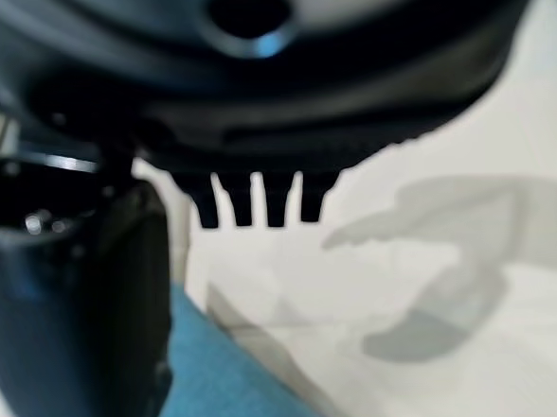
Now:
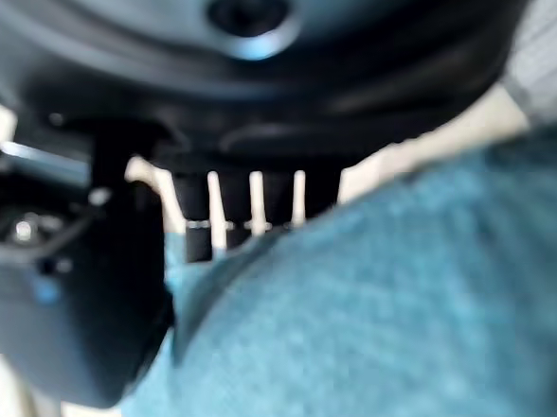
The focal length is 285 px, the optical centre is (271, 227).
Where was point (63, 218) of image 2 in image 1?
on the gripper
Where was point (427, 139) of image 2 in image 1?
out of view
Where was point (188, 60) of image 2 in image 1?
moved
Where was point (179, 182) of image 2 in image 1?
on the gripper
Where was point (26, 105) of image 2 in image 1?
on the gripper
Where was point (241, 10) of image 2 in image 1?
on the gripper
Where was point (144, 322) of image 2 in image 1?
on the gripper
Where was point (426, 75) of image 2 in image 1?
on the gripper
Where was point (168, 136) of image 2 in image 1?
on the gripper
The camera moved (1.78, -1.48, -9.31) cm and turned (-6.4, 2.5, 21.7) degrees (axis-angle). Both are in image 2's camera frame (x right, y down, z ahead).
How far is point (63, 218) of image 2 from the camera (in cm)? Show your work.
Same point in image 1: it moves with the camera, so can't triangulate
Depth ≈ 5.8 cm
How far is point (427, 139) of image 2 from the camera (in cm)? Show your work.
Same point in image 1: out of view, so can't triangulate
Depth ≈ 29.5 cm
